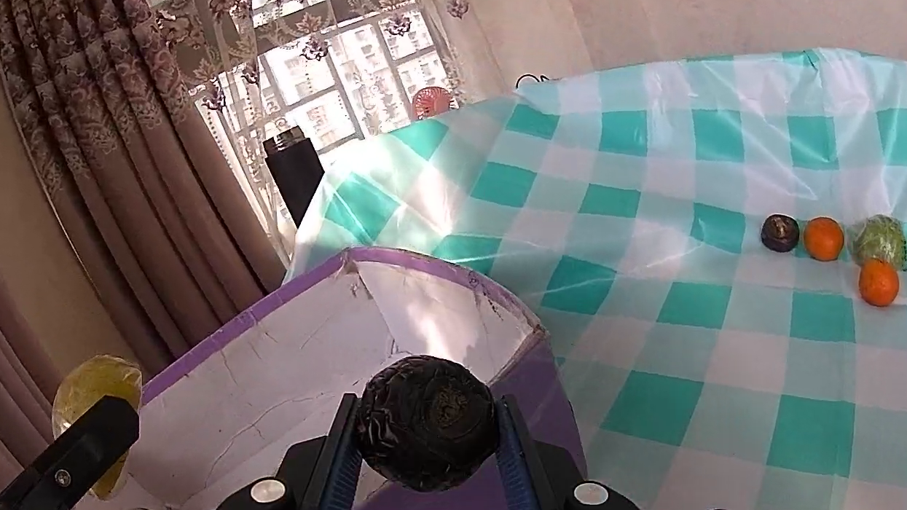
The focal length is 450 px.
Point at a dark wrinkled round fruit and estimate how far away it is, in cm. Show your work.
Position in the image: (427, 427)
Edges: (374, 376), (475, 470)
Size in the image = √((475 − 374)² + (470 − 376)²) = 138 px
Actual size ≈ 3.5 cm
Distance = focal length × actual size / size in the image = 450 × 3.5 / 138 = 11.4 cm
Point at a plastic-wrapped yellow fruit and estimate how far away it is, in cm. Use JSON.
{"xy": [103, 374], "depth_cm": 13.8}
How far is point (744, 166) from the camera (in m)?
0.368
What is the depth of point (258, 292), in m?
0.864
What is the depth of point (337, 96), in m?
1.099
